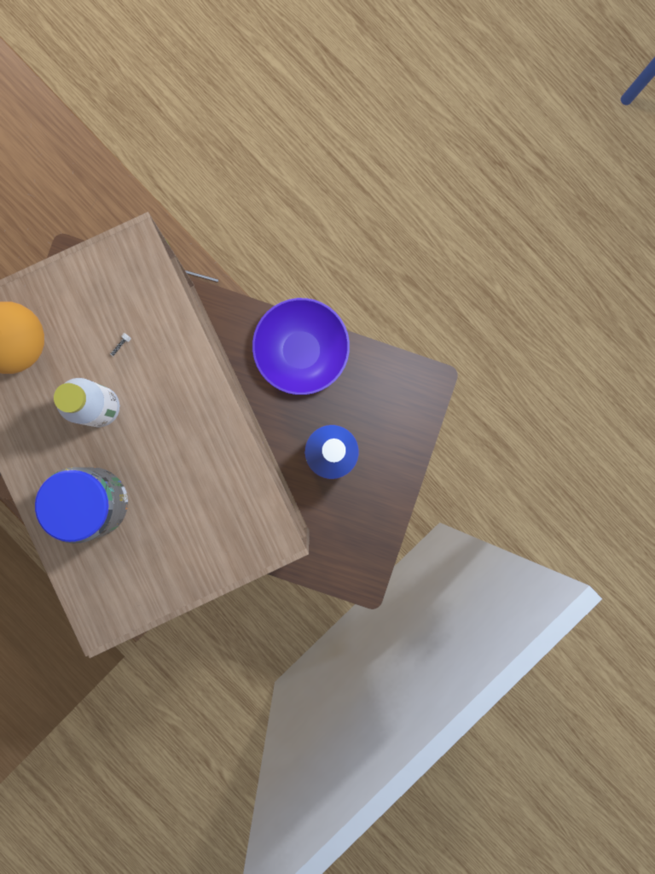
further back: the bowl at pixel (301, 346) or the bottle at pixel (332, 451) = the bowl
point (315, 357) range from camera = 1.53m
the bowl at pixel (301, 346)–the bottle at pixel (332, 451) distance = 0.35m
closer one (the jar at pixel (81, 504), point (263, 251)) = the jar at pixel (81, 504)
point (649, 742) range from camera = 2.23m
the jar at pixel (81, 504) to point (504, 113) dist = 1.67m
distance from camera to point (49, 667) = 1.79m
